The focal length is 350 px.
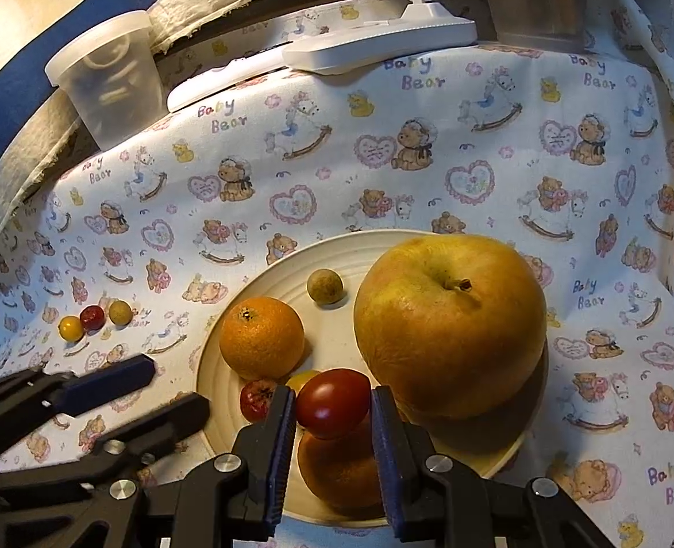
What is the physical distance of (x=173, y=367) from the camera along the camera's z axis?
23.4 centimetres

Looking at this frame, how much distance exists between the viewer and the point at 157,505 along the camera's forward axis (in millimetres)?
60

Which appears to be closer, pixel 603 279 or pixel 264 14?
pixel 603 279

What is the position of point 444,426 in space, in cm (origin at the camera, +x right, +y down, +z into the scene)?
(5.1, 7.0, 14.9)

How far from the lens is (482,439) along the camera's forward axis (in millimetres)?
135

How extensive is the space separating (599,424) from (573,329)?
0.089 m

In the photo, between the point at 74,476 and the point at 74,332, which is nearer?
the point at 74,476

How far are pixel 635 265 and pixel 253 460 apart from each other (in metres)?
0.318

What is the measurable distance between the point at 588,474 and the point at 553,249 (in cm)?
15.6

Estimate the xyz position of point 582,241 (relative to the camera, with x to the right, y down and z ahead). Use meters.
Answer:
(0.177, -0.028, 0.210)

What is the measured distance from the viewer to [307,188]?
25.4 centimetres

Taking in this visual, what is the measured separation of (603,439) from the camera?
0.434 ft

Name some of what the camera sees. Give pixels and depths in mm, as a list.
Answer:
- red tomato (332, 403): 108 mm
- plate (486, 444): 131 mm

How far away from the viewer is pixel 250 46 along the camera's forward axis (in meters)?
0.283

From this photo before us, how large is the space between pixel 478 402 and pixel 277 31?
33.4 cm

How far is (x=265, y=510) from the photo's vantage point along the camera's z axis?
63mm

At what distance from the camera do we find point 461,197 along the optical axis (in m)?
0.242

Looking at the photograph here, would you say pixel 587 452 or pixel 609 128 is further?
pixel 609 128
